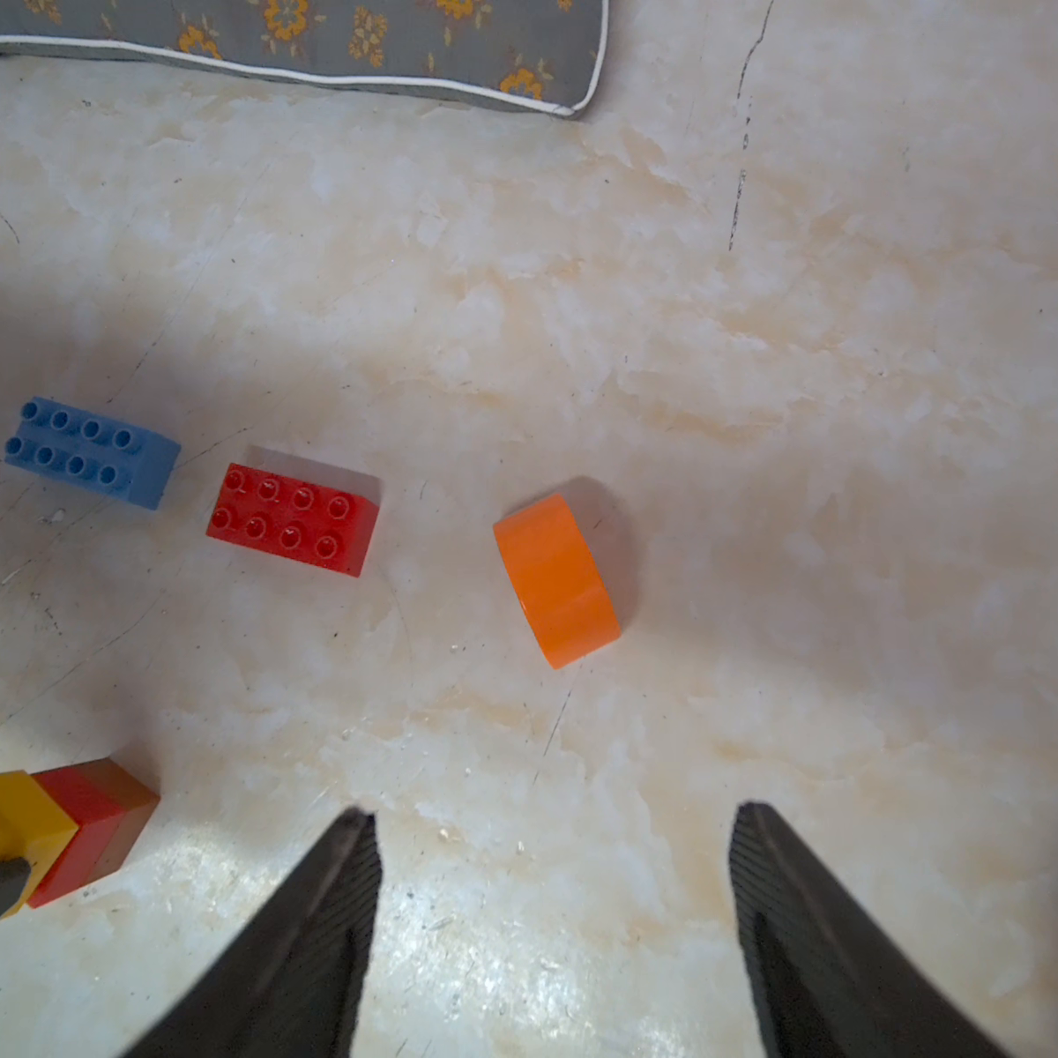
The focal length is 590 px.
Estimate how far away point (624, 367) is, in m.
0.283
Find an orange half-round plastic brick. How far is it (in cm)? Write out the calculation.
Pixel: (551, 570)
Edge pixels: (518, 597), (594, 564)
Span in the image = sqrt((594 - 518)**2 + (597 - 564)**2) = 83 px
Actual span ~ 3.2 cm
Distance from the camera = focal length * actual span / span in the image = 590 * 3.2 / 83 = 22.7 cm
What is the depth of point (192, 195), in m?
0.315
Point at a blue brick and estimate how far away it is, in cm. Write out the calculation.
Pixel: (110, 457)
Edge pixels: (17, 429), (168, 475)
Span in the image = sqrt((168 - 17)**2 + (475 - 429)**2) = 158 px
Actual span ~ 6.9 cm
Distance from the camera = focal length * actual span / span in the image = 590 * 6.9 / 158 = 25.8 cm
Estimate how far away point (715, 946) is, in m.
0.232
